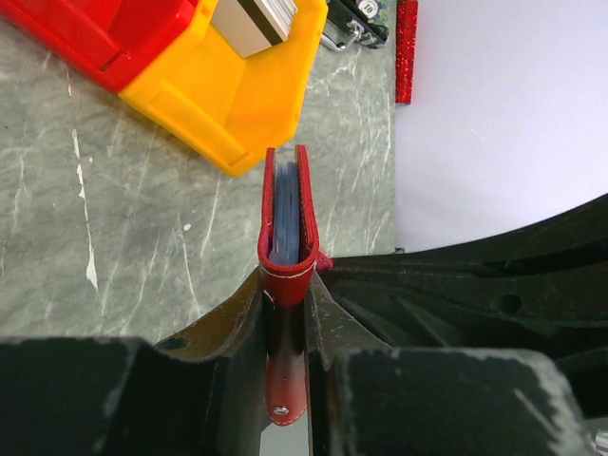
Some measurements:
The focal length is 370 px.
distance between the yellow bin at [237, 96] and the credit cards at [285, 215] ... 27.1 centimeters
d(pixel [467, 322], the red bin at [95, 38]) ... 24.2 centimeters
depth at the card holder at [285, 237] ... 11.7 centimeters
the red bin at [95, 38]-to-yellow bin at [237, 96] depth gap ... 14.8 centimeters
pixel [53, 304] or the credit cards at [285, 215] in front ... The credit cards at [285, 215]
